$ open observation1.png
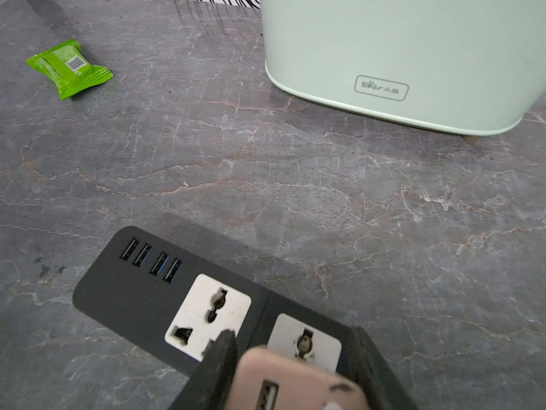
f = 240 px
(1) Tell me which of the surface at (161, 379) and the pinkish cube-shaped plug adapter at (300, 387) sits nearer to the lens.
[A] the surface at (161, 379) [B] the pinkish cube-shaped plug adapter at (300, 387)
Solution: B
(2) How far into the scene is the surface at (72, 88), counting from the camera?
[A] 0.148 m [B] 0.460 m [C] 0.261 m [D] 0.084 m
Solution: C
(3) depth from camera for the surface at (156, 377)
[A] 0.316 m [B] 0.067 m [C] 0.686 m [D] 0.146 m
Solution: D
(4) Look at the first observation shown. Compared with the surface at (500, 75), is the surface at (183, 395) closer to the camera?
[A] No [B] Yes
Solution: B
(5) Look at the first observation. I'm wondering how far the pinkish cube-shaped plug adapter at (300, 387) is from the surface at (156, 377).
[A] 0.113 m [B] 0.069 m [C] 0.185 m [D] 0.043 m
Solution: A
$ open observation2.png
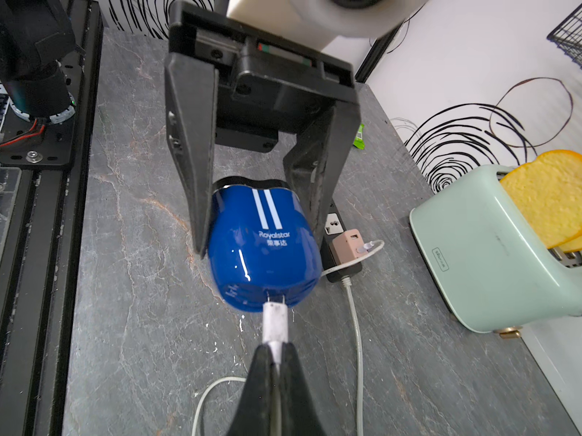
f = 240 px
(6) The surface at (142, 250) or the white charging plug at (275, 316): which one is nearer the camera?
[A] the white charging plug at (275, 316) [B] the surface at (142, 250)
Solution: A
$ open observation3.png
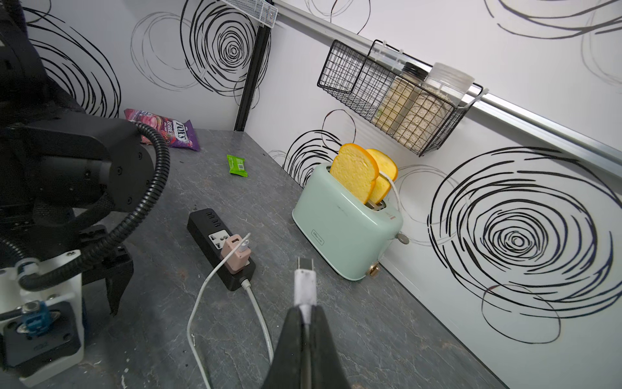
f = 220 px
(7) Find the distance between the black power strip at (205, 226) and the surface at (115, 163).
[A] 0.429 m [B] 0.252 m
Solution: B
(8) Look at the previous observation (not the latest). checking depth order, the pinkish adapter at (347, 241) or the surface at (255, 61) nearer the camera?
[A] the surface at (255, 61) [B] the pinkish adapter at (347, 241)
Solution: A
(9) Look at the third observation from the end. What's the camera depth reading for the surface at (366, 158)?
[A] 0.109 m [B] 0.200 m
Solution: B
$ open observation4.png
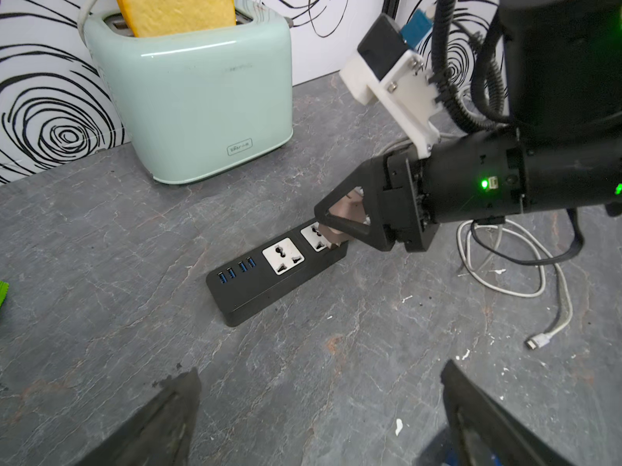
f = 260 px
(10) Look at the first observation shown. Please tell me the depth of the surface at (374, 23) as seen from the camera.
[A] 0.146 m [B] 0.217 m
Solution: A
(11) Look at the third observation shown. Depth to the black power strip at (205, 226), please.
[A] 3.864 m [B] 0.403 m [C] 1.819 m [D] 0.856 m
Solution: B
